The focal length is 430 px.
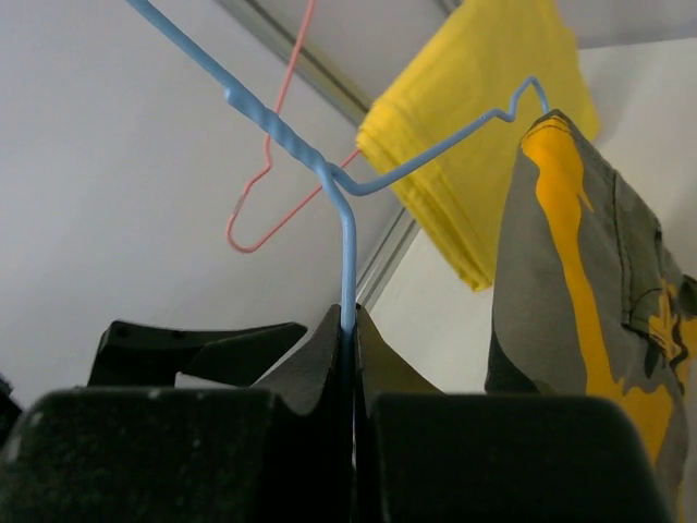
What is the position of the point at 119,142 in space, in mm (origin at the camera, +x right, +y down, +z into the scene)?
(-318, -166, 574)

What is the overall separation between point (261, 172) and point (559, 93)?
16.92 inches

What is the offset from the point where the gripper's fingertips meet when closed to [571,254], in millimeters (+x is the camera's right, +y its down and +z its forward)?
(118, -22, 77)

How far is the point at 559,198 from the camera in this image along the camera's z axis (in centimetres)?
23.9

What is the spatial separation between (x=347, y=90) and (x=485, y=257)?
1.083ft

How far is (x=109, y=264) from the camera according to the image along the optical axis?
2.018ft

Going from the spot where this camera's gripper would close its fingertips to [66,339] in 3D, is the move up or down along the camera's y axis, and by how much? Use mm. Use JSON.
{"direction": "down", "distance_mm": 93}

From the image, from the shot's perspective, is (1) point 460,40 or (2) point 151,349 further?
(1) point 460,40

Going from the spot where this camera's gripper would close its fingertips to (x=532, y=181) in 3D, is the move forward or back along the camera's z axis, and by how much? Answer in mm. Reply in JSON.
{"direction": "forward", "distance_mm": 98}

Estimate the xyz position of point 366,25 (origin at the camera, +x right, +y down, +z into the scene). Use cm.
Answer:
(2.2, -40.2, 71.2)

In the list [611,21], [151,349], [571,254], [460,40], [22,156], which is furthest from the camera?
[611,21]

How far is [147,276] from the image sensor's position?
0.65 meters

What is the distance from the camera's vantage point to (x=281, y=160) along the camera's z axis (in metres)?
0.70

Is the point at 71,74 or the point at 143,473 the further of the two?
the point at 71,74

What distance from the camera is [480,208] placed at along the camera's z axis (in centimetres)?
45.1

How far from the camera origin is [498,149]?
44.3 centimetres

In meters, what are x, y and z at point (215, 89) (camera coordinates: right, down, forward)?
(-0.200, -0.251, 0.611)

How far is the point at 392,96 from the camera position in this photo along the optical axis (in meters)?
0.39

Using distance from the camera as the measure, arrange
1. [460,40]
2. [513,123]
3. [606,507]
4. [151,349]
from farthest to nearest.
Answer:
[513,123], [460,40], [151,349], [606,507]

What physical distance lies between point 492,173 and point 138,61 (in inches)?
18.72

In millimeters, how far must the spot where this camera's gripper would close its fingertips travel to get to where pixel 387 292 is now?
591

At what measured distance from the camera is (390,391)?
7.9cm

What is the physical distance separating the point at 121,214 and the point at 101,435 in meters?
0.65

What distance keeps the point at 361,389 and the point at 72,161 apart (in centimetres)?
62.3

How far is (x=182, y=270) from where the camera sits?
670 mm

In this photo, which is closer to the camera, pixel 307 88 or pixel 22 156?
pixel 22 156

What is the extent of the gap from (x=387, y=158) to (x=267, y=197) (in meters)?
0.36
